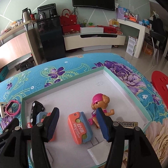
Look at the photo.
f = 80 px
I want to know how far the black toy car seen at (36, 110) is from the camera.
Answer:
16.1 centimeters
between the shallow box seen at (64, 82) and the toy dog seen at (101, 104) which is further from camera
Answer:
the shallow box
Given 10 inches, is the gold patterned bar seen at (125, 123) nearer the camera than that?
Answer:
yes
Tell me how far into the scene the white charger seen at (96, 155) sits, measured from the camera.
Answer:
9.8 centimeters
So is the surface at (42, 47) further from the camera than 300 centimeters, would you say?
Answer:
no
